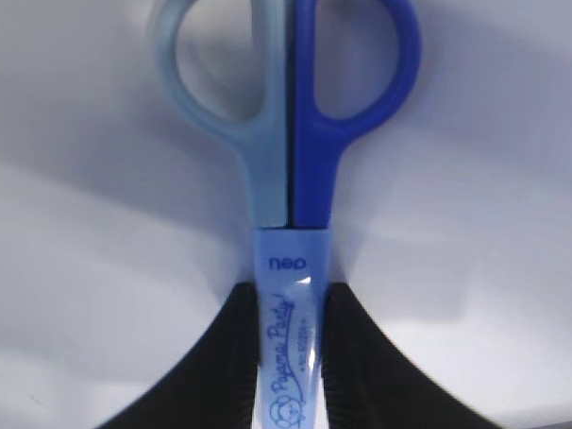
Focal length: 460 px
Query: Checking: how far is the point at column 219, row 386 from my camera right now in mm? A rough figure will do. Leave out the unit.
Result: 76
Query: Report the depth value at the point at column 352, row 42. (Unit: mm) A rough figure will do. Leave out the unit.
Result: 94
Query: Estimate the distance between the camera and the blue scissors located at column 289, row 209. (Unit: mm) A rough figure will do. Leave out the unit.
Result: 105
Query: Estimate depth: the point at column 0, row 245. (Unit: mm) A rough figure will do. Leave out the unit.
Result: 115
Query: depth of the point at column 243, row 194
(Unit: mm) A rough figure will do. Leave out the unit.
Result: 109
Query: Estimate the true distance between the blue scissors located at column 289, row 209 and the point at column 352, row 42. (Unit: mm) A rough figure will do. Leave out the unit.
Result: 38
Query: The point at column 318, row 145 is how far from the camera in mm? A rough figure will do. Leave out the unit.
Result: 97
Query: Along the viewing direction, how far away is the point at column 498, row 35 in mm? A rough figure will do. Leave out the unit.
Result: 95
